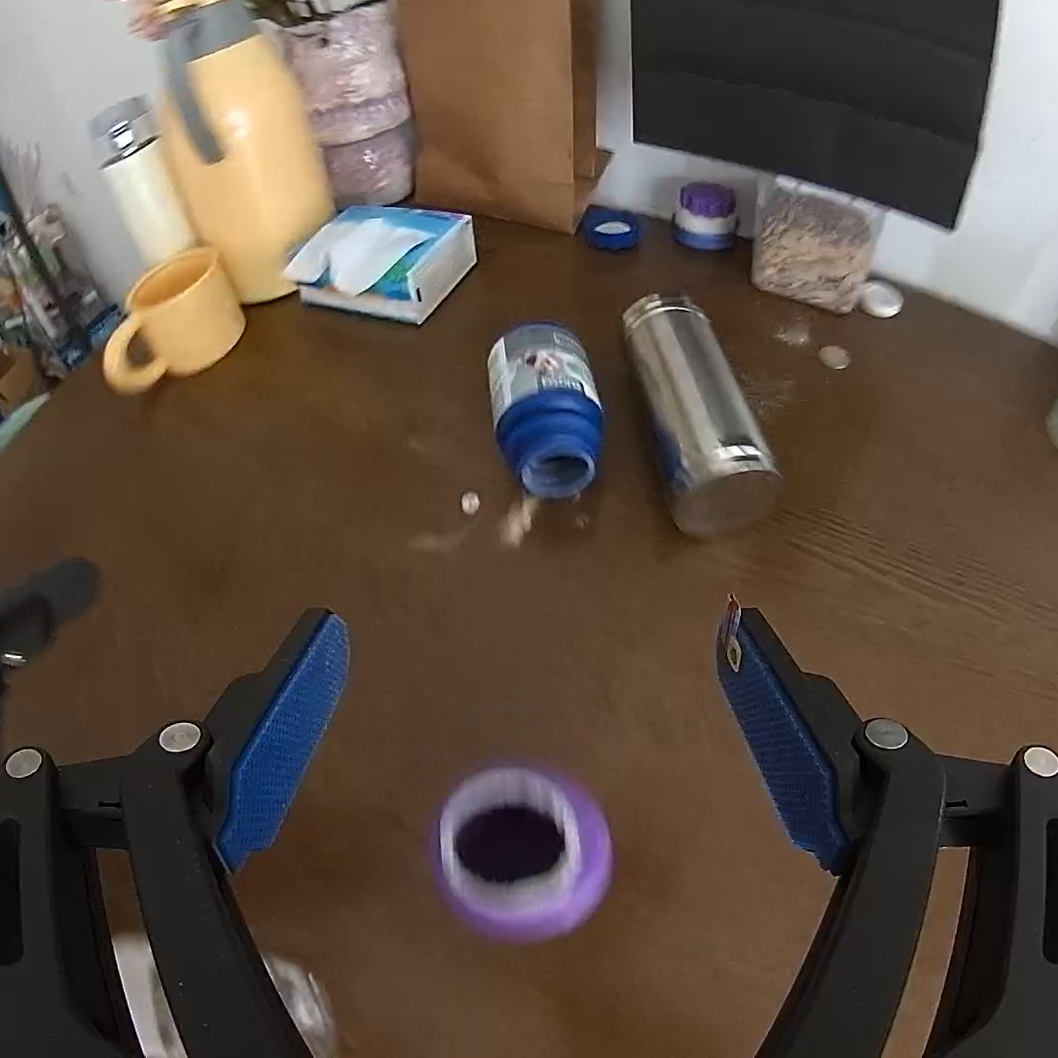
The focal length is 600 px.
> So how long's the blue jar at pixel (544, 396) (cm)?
10.6
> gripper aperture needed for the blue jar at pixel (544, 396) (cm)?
5.9
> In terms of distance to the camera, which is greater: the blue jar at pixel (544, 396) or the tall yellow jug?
tall yellow jug
